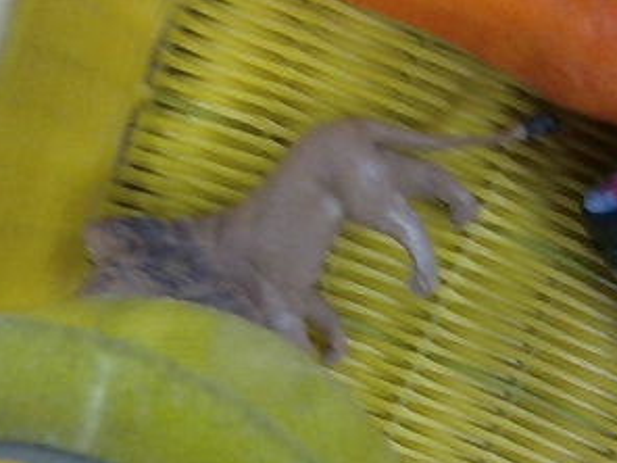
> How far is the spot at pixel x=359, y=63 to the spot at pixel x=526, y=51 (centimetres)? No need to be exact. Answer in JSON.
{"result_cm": 5}
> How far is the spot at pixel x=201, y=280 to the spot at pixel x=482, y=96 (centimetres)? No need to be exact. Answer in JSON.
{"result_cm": 10}
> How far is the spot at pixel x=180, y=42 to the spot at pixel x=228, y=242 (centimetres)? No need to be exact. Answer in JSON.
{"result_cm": 6}
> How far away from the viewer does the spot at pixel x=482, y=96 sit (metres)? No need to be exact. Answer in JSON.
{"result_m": 0.30}
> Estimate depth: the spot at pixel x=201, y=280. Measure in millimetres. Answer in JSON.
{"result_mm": 289}
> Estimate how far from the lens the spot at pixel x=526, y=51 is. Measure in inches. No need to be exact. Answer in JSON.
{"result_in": 11}
